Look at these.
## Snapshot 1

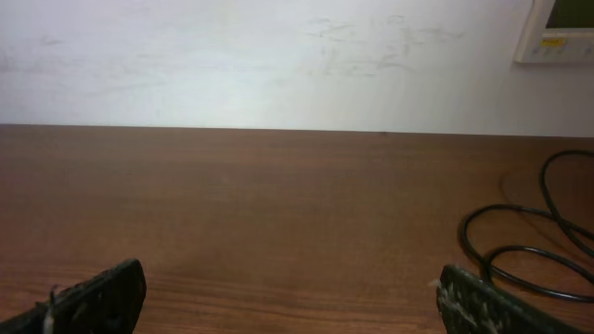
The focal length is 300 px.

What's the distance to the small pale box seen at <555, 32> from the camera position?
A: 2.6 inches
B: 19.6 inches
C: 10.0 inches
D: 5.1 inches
B
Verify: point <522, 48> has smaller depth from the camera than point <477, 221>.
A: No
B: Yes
A
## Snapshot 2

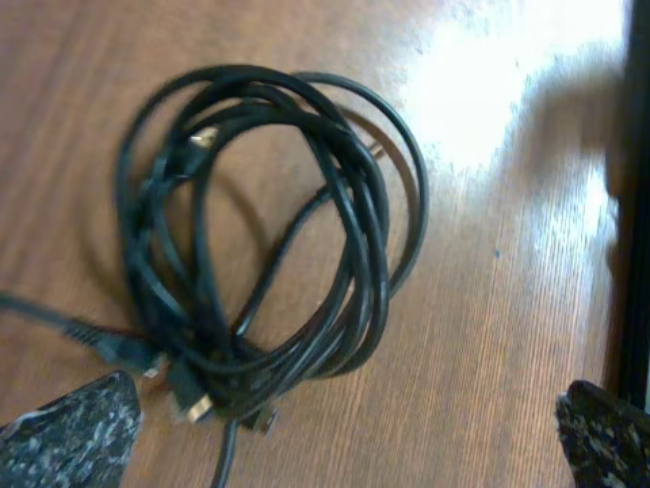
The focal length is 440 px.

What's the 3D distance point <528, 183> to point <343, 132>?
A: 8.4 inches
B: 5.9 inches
B
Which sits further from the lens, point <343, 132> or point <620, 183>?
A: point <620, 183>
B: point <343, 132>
A
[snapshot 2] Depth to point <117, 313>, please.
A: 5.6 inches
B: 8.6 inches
B
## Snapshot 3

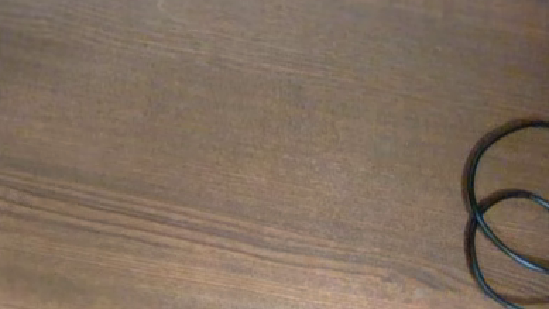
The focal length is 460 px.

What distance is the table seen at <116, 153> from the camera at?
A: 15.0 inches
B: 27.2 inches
A
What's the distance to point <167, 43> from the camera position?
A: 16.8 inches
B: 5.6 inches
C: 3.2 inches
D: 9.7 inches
A
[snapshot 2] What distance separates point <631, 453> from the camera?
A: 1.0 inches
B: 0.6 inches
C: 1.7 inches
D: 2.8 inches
D
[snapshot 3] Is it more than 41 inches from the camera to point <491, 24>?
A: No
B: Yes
A
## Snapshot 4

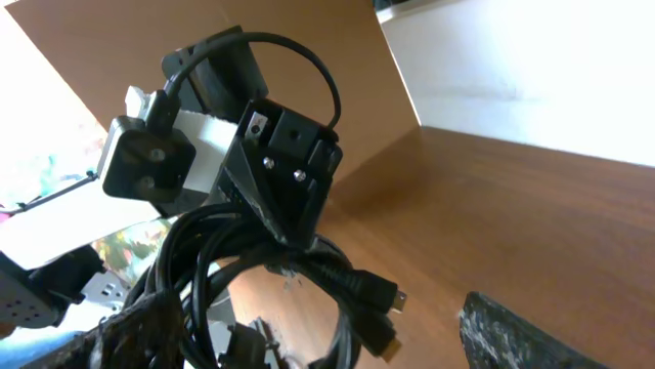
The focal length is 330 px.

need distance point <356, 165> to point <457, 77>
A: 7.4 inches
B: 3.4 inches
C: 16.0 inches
C
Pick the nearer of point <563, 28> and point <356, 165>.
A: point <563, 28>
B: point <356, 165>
A
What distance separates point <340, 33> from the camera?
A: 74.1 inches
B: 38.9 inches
B
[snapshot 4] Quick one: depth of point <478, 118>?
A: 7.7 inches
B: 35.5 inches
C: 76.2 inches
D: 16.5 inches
B
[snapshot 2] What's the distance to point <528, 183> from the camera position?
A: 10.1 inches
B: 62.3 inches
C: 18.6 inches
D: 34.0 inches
A
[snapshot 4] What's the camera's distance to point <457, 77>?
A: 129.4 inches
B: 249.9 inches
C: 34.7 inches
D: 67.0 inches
C
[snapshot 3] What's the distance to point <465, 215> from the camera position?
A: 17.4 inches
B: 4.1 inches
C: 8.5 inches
A
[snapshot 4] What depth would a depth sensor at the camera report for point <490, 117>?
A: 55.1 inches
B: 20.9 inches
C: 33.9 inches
C
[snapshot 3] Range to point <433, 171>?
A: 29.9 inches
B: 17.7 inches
B
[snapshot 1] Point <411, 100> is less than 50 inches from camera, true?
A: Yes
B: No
A
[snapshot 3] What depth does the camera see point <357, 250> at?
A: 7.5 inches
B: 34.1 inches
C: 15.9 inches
C
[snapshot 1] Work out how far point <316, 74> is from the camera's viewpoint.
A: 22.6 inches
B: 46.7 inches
A
